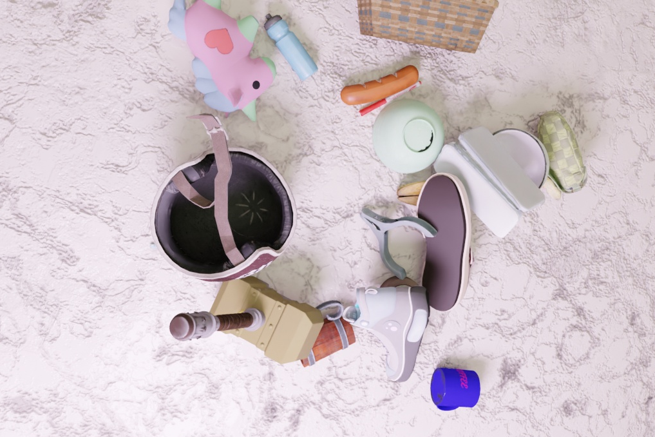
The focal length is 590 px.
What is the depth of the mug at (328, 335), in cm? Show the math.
Edge pixels: (301, 360), (354, 333)
Physical span: about 11.8 cm
Span in pixels = sqrt((354 - 301)^2 + (360 - 333)^2) = 59 px
Distance from the camera = focal length * physical span / span in pixels = 590 * 11.8 / 59 = 118.0 cm
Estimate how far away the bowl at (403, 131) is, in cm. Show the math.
Edge pixels: (404, 97), (404, 174)
Physical span: about 15.2 cm
Span in pixels = 174 - 97 = 77 px
Distance from the camera = focal length * physical span / span in pixels = 590 * 15.2 / 77 = 116.5 cm
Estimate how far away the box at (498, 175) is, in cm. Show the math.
Edge pixels: (464, 131), (535, 208)
Physical span: about 20.6 cm
Span in pixels = sqrt((535 - 464)^2 + (208 - 131)^2) = 105 px
Distance from the camera = focal length * physical span / span in pixels = 590 * 20.6 / 105 = 115.8 cm
